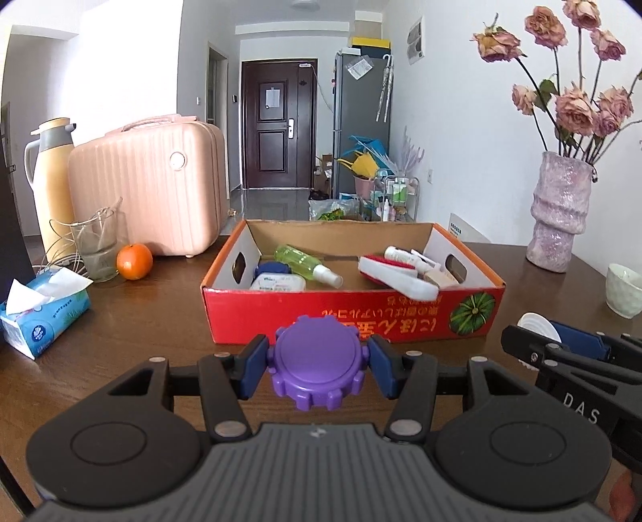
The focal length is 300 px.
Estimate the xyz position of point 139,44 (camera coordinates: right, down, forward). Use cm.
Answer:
(-167.4, -207.0, 181.3)

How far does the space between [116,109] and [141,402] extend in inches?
124.26

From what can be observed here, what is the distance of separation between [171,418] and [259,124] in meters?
4.793

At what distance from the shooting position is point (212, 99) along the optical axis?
3228 mm

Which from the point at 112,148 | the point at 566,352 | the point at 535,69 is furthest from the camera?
the point at 535,69

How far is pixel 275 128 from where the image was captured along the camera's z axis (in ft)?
13.900

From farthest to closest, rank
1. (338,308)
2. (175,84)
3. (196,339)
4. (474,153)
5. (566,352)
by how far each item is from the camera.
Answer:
(175,84) > (474,153) > (196,339) > (338,308) > (566,352)

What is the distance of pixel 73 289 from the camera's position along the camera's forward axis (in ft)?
0.934

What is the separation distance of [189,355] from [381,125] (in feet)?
9.645

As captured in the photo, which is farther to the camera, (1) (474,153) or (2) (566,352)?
(1) (474,153)

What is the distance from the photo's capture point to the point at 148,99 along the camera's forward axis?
6.814ft

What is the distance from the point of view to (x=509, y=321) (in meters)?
0.344

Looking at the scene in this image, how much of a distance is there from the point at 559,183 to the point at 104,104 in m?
3.340

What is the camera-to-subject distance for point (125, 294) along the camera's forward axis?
1.255 ft

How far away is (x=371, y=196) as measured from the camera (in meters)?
2.353

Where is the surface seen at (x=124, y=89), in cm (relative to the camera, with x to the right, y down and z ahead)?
(-183.9, -167.4, 199.8)

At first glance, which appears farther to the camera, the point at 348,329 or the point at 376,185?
the point at 376,185

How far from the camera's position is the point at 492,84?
3.070 ft

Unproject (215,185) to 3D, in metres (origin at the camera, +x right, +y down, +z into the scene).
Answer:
(-0.180, -0.141, 0.482)

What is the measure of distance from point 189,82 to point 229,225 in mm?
1587

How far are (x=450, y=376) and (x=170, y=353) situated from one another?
0.938ft

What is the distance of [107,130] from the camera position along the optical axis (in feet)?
7.064

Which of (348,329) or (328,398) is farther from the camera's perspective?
(348,329)
